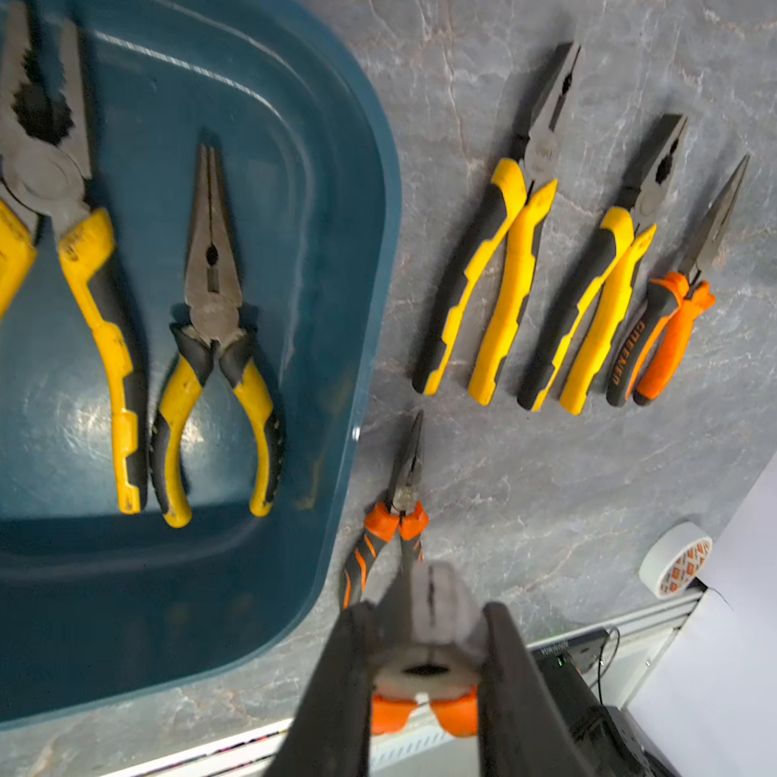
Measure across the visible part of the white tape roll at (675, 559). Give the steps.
Actual span ~ 8.6 cm
Edge pixels: (649, 588), (702, 530)
Span in the image = sqrt((702 - 649)**2 + (588 - 530)**2) = 79 px
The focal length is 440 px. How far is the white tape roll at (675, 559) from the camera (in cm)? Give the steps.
Depth = focal length * actual span / span in the image = 440 * 8.6 / 79 = 47.9 cm
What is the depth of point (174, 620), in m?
0.212
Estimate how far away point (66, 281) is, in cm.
16.6
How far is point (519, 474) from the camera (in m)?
0.340
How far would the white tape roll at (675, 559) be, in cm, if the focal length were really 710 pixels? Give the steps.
Depth = focal length * actual span / span in the image = 710 * 8.6 / 79 = 77.3 cm
